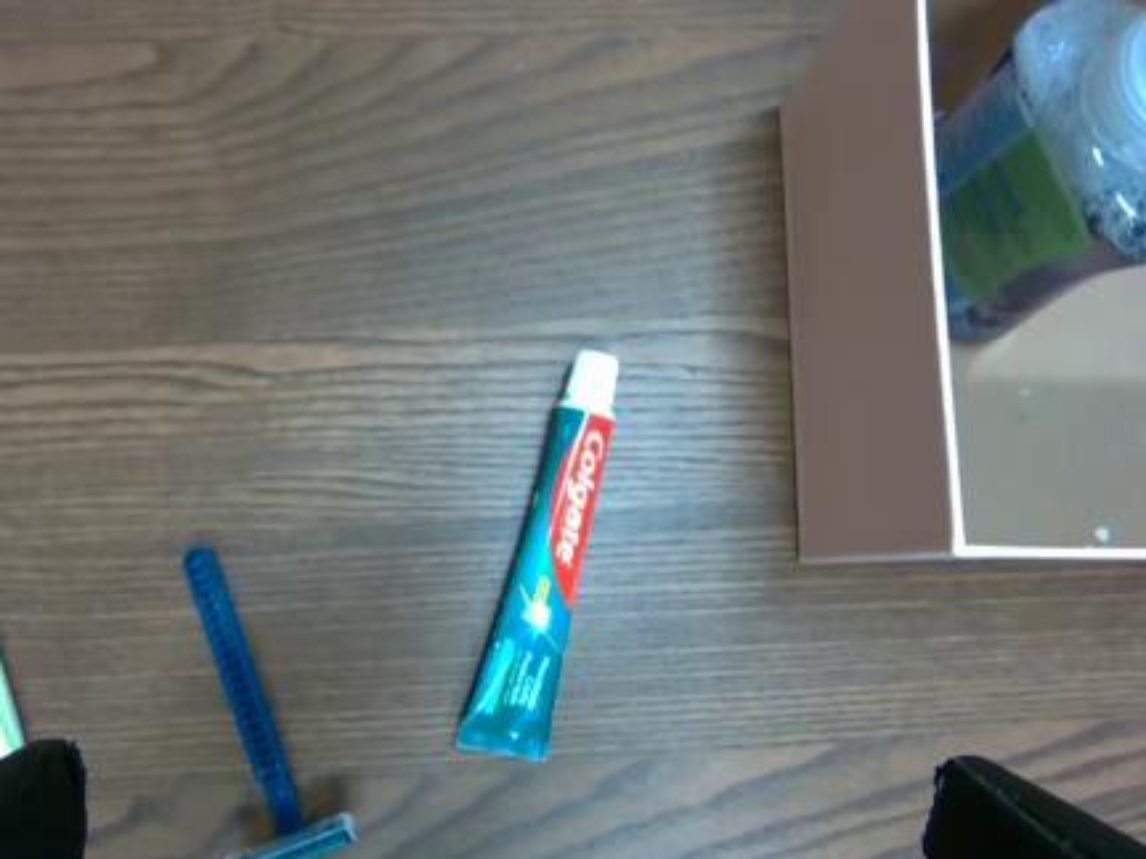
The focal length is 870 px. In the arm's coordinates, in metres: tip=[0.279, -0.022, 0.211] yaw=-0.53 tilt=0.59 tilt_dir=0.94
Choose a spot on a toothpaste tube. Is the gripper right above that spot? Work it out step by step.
Toothpaste tube: at (505, 719)
Going straight down, the gripper lands at: (466, 653)
Gap right in the picture ≈ 0.014 m
Gap up in the picture ≈ -0.022 m
Picture right, in the arm's axes = (cos(yaw), sin(yaw)) = (cos(-0.53), sin(-0.53)) = (0.863, -0.506)
Picture up, in the arm's axes = (-sin(yaw), cos(yaw)) = (0.506, 0.863)
Move = gap right * picture right + gap up * picture up = 0.014 * (0.863, -0.506) + (-0.022) * (0.506, 0.863) = (0.001, -0.026) m
Target = tip + move = (0.279, -0.022) + (0.001, -0.026) = (0.280, -0.048) m
Length of the move = sqrt(0.001^2 + (-0.026)^2) = 0.026 m
Lined up (within 0.02 m)? 0.026 >= 0.02, so no
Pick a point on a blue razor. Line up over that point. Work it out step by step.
Blue razor: at (306, 844)
Going straight down, the gripper lands at: (466, 653)
Gap right in the picture ≈ -0.052 m
Gap up in the picture ≈ -0.063 m
Picture right, in the arm's axes = (cos(yaw), sin(yaw)) = (cos(-0.53), sin(-0.53)) = (0.863, -0.506)
Picture up, in the arm's axes = (-sin(yaw), cos(yaw)) = (0.506, 0.863)
Move = gap right * picture right + gap up * picture up = -0.052 * (0.863, -0.506) + (-0.063) * (0.506, 0.863) = (-0.077, -0.028) m
Target = tip + move = (0.279, -0.022) + (-0.077, -0.028) = (0.202, -0.050) m
Length of the move = sqrt((-0.077)^2 + (-0.028)^2) = 0.082 m
Already lined up (within 0.02 m)? 0.082 >= 0.02, so no
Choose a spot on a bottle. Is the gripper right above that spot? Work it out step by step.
Bottle: at (1083, 160)
Going straight down, the gripper lands at: (466, 653)
Gap right in the picture ≈ 0.169 m
Gap up in the picture ≈ 0.143 m
Picture right, in the arm's axes = (cos(yaw), sin(yaw)) = (cos(-0.53), sin(-0.53)) = (0.863, -0.506)
Picture up, in the arm's axes = (-sin(yaw), cos(yaw)) = (0.506, 0.863)
Move = gap right * picture right + gap up * picture up = 0.169 * (0.863, -0.506) + 0.143 * (0.506, 0.863) = (0.218, 0.038) m
Target = tip + move = (0.279, -0.022) + (0.218, 0.038) = (0.497, 0.016) m
Length of the move = sqrt(0.218^2 + 0.038^2) = 0.221 m
Lined up (within 0.02 m)? 0.221 >= 0.02, so no
